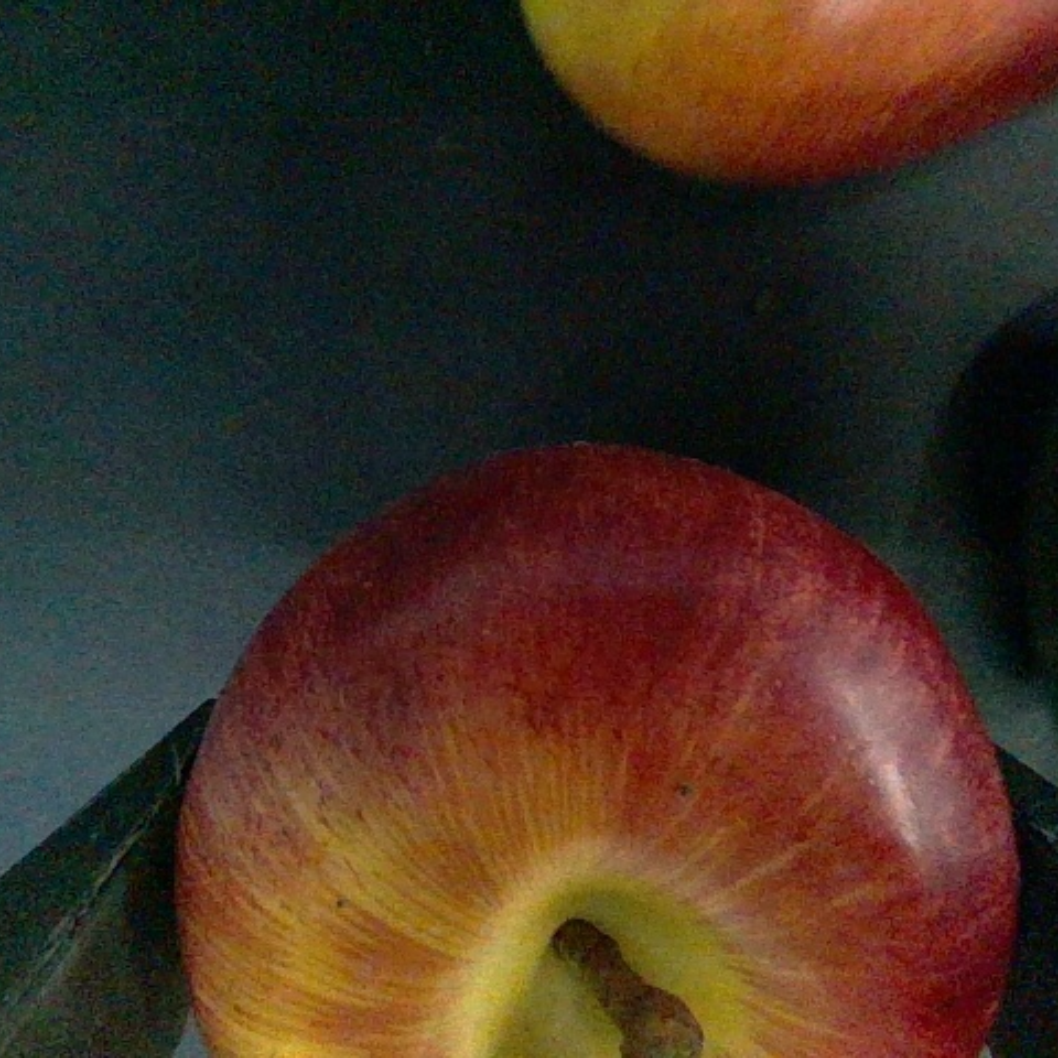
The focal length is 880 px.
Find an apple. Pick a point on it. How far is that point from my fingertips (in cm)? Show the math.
Where the fingertips would meet: pixel (567, 736), depth ~ 10.0 cm
Apple: pixel (598, 761), depth ~ 6.3 cm
Ahead = object depth - fingertip depth = 6.3 - 10.0 = -3.7 cm
Right of the fingertips ~ -0.1 cm
Down from the fingertips ~ -0.6 cm
Straight-line distance = sqrt(ahead**2 + right**2 + down**2) = sqrt((-3.7)**2 + (-0.1)**2 + (-0.6)**2) = 3.7 cm
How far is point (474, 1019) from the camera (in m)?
0.067
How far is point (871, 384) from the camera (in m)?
0.149
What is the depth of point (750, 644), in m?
0.064
